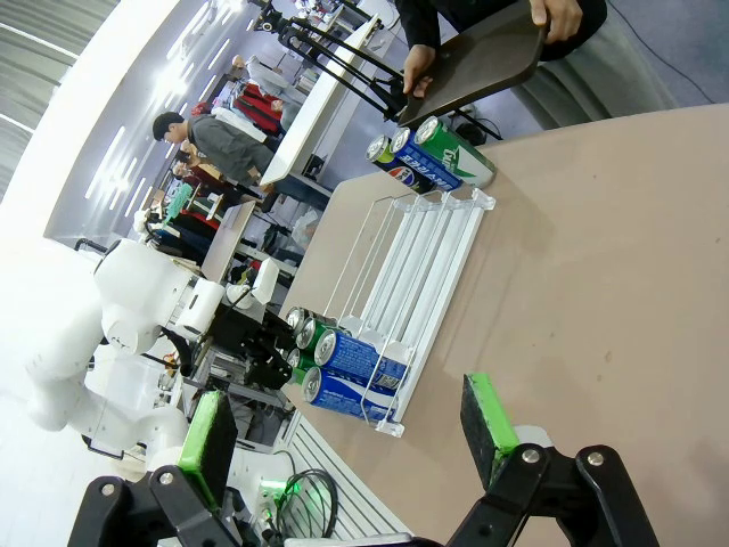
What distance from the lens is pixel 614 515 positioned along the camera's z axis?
7.1 centimetres

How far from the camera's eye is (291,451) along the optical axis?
3.601 feet

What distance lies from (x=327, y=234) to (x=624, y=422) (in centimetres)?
91.3

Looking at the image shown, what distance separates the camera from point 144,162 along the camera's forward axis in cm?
401.6

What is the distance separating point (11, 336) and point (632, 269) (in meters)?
3.67

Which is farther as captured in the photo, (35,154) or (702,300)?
(35,154)

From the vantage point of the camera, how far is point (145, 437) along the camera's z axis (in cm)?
87.2

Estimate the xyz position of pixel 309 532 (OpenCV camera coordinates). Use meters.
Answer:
(-0.134, 0.601, 0.868)

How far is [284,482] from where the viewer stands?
39.35 inches

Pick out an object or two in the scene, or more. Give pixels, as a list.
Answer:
- dark tray (478, 63)

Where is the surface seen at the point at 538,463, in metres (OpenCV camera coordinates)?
(0.044, 0.046, 0.092)

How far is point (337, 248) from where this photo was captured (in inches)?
40.12

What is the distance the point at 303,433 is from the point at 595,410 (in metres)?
0.90

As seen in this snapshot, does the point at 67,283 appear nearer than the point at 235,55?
Yes

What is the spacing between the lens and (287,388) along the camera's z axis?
0.95 m

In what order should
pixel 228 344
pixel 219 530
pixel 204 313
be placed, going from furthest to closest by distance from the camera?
pixel 228 344
pixel 204 313
pixel 219 530

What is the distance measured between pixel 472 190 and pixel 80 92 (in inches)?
166.64

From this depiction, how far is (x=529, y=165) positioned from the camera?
22.01 inches
